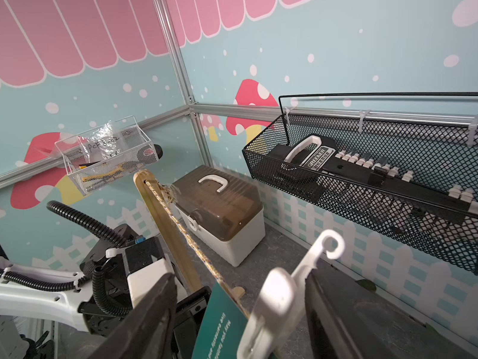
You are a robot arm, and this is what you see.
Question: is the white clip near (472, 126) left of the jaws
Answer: no

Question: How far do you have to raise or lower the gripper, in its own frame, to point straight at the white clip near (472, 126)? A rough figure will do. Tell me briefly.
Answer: 0.02 m up in the tool frame.

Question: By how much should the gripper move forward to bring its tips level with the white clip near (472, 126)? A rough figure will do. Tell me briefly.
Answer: Something like 0.20 m.

